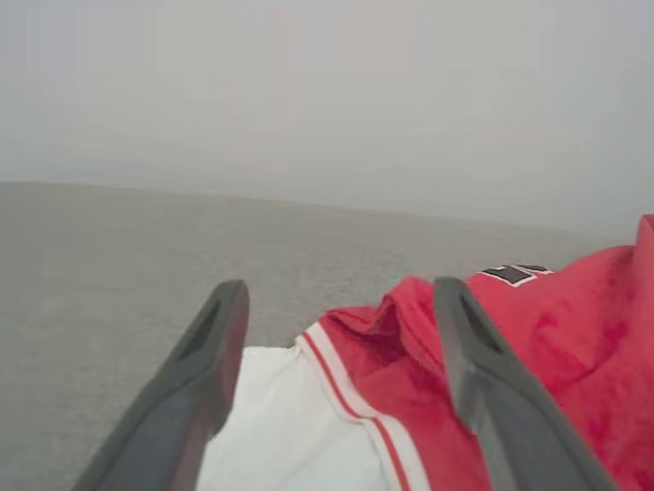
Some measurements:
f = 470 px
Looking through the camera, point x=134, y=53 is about 20 inches away.
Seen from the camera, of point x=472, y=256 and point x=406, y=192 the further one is point x=406, y=192.
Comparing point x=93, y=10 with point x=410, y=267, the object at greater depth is point x=93, y=10.
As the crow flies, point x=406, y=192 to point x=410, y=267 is 13 inches.
